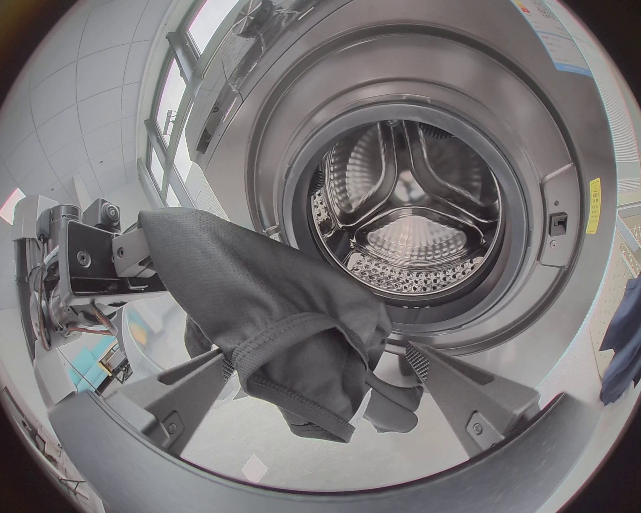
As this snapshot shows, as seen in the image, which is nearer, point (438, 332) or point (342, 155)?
point (438, 332)

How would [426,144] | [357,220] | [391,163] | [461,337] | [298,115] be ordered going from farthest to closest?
[357,220] > [391,163] > [426,144] > [461,337] > [298,115]

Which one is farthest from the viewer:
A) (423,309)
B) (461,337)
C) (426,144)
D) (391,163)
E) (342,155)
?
(342,155)

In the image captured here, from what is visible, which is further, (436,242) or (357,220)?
(357,220)

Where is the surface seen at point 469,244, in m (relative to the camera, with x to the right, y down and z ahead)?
(0.413, -0.033, 0.393)

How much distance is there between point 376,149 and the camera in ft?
1.321

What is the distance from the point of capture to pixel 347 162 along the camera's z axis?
18.34 inches

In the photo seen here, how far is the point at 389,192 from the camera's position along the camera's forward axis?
43.3 centimetres

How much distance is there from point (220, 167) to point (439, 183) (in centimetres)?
48.2

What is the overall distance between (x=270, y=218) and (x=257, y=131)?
0.144 meters

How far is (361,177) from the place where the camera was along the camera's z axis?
466 millimetres

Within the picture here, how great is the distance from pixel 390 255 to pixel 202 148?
566 mm

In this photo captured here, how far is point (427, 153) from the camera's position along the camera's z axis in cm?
33.6

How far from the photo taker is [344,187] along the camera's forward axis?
51.3 centimetres

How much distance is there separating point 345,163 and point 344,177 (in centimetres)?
4.4

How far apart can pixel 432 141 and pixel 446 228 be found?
9.07 inches

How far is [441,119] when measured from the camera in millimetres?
101

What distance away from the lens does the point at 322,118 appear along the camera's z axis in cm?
15.5

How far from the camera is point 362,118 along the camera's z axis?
5.23 inches

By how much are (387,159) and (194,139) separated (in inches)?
17.30

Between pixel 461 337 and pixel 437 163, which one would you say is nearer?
pixel 461 337

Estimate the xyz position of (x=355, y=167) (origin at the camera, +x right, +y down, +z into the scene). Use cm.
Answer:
(9.8, -25.7, 46.2)

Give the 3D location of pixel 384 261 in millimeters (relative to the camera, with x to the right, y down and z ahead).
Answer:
(202, 17, 540)
